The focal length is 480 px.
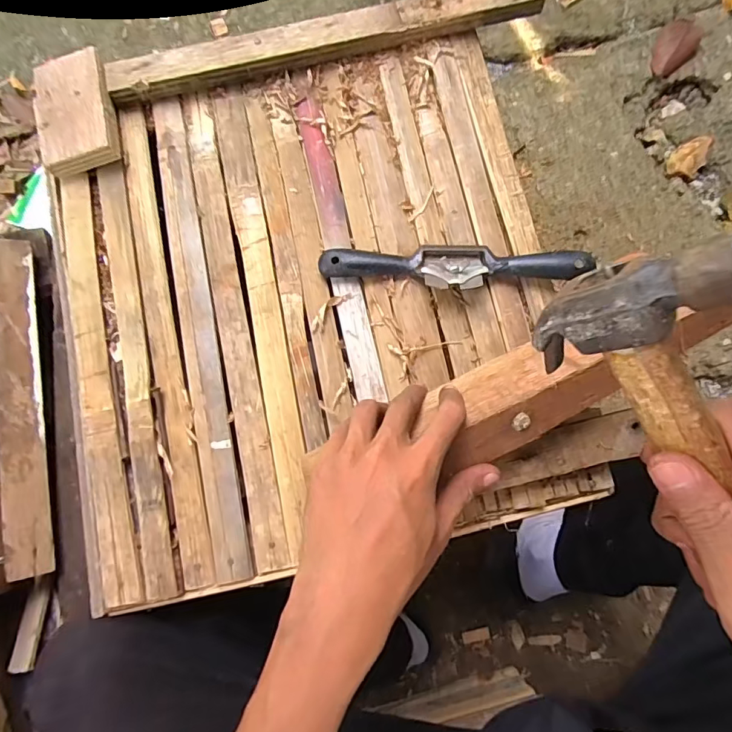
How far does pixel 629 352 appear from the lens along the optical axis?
0.608ft

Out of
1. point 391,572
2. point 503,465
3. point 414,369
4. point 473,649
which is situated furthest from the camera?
point 473,649

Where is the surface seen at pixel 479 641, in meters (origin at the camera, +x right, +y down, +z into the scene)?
(0.163, 0.397, 0.694)

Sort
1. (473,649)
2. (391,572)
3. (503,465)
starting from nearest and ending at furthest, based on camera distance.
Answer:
(391,572) < (503,465) < (473,649)

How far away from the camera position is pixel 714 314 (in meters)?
0.304

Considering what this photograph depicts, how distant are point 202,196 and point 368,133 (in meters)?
0.145

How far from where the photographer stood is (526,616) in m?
0.707

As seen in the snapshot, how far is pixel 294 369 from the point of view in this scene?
0.366 metres

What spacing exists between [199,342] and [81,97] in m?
0.215

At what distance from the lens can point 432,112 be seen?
15.66 inches

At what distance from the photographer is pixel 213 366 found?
36.4 centimetres

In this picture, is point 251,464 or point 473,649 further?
point 473,649

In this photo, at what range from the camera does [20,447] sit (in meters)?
0.639

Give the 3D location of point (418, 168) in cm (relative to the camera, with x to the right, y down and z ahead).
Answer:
(4.2, -16.0, 39.1)

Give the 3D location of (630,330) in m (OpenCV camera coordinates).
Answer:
(0.097, -0.013, 0.177)

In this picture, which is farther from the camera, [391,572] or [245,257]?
[245,257]

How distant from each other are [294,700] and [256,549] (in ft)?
0.433

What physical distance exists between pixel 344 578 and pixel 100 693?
0.704ft

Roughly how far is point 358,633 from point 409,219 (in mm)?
292

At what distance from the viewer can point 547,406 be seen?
11.75 inches

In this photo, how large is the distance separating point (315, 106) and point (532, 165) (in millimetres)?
547

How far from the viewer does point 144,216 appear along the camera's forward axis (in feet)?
1.254
